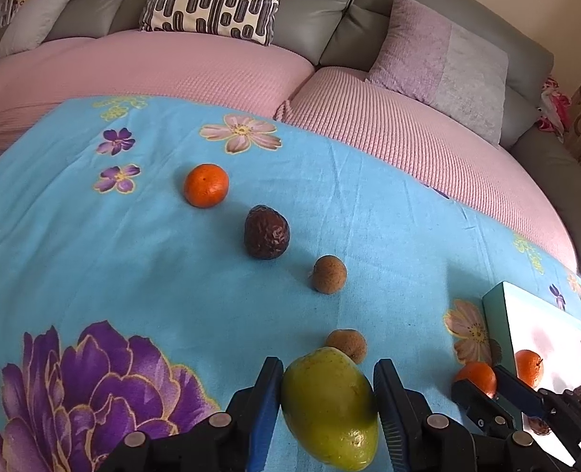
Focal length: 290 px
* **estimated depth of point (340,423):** 9 centimetres
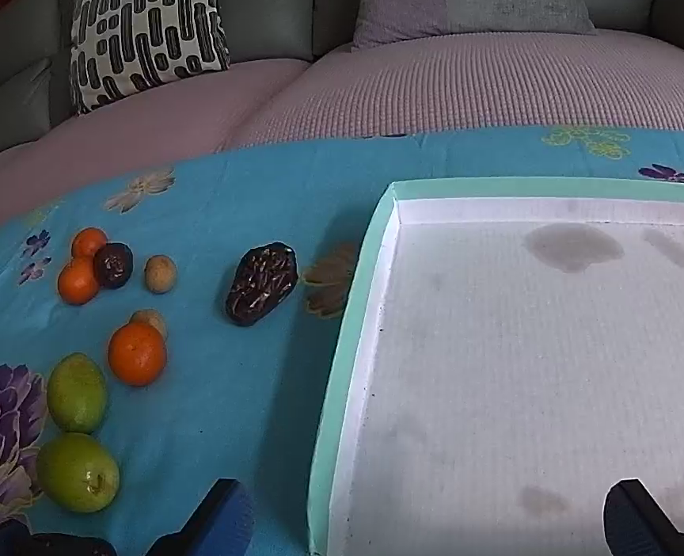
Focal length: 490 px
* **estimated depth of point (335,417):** 18 centimetres
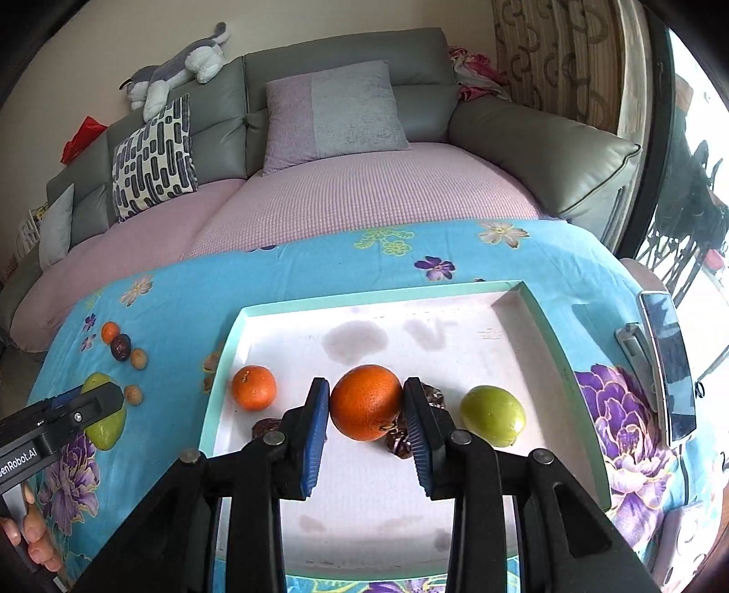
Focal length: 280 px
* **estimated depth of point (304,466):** 7 centimetres
